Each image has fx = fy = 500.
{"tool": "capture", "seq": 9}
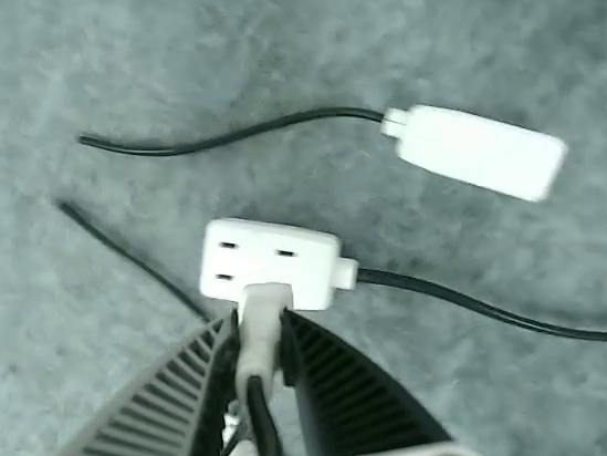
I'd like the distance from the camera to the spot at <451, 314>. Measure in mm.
193 mm
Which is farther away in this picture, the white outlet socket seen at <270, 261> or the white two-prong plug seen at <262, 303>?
The white outlet socket
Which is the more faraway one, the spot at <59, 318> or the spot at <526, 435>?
The spot at <59, 318>
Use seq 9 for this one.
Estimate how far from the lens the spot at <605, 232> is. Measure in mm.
182 mm
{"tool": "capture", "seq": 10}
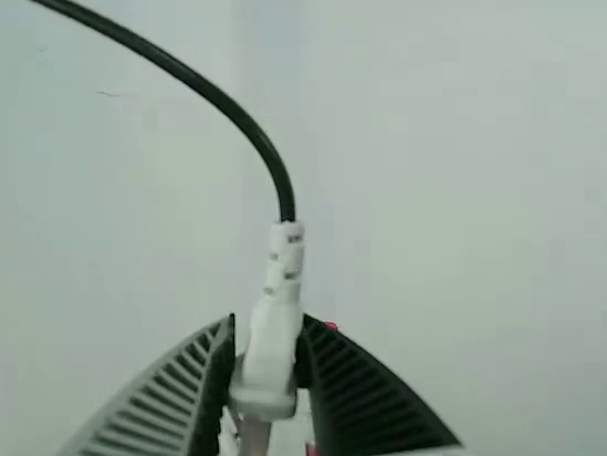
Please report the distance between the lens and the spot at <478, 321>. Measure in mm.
659 mm
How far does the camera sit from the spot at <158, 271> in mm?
675 mm
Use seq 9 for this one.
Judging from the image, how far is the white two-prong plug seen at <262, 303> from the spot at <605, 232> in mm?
131 mm
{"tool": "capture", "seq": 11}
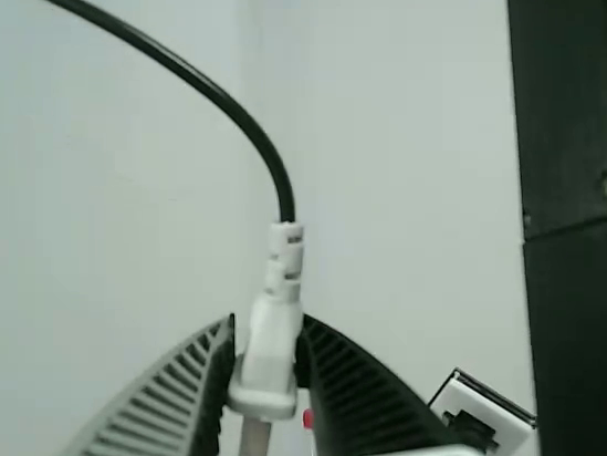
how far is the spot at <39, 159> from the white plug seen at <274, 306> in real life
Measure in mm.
714 mm
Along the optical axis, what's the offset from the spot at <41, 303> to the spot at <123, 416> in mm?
-619 mm
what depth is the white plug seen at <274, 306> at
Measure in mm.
116 mm
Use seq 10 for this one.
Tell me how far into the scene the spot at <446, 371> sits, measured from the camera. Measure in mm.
671 mm
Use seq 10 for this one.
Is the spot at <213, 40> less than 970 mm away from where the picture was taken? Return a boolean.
True
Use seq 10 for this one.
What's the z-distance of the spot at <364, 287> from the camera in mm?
664 mm
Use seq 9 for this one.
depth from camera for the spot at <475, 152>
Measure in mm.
162 mm
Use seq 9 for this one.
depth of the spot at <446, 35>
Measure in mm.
189 mm
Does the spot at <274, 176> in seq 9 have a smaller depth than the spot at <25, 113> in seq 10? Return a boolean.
True
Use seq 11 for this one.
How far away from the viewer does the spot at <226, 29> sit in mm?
732 mm
